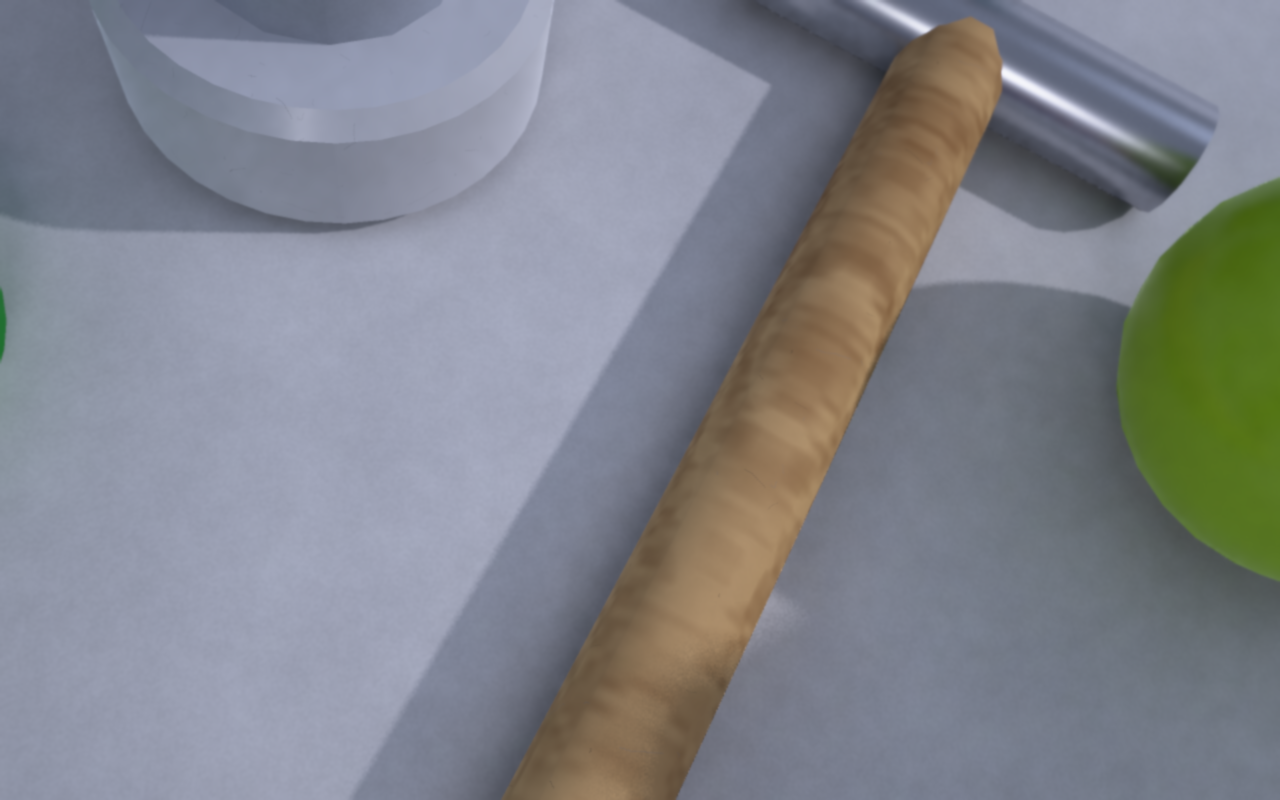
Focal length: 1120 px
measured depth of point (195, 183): 220 mm
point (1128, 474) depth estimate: 234 mm
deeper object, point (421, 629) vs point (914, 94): point (914, 94)
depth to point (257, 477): 201 mm
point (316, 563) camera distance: 197 mm
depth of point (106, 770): 179 mm
